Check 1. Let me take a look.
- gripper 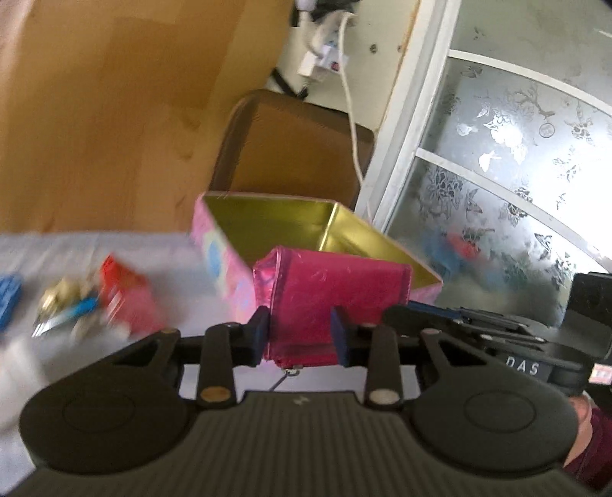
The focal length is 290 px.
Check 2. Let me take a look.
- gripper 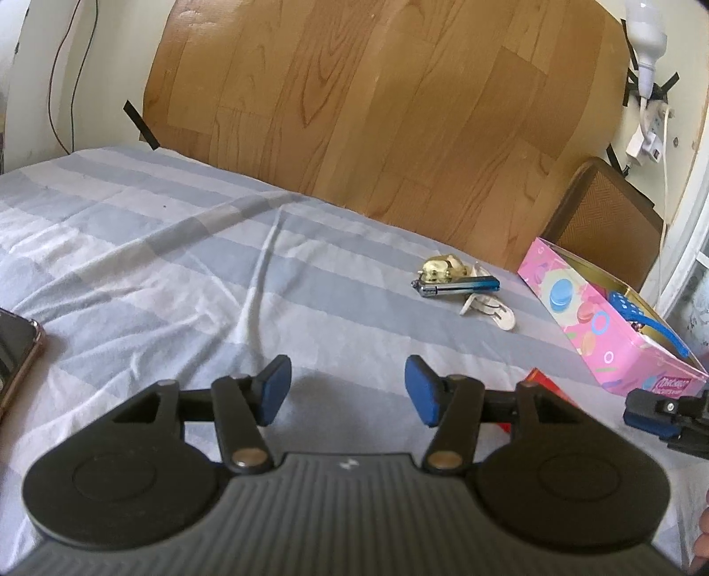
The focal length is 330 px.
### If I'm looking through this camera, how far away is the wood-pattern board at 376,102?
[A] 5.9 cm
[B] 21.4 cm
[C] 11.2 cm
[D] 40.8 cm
D

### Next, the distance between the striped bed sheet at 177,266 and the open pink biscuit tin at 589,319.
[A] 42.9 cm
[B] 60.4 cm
A

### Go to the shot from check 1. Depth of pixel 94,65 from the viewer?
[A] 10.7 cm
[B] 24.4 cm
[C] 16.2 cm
B

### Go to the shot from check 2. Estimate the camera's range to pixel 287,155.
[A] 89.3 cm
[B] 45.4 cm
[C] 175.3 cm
B

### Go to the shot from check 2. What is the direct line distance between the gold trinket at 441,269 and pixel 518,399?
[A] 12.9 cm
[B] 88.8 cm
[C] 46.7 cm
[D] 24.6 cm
D

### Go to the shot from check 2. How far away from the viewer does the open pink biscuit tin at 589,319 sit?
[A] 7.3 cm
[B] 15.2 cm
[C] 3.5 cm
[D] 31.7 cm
D

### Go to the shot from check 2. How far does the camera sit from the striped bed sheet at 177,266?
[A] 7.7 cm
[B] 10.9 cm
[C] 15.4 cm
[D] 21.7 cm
D

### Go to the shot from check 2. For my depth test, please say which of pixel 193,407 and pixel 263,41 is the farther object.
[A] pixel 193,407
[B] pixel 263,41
B

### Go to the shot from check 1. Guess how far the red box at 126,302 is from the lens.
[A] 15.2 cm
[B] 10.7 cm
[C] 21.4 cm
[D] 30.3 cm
C

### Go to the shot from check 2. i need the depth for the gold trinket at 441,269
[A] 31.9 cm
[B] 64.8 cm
A

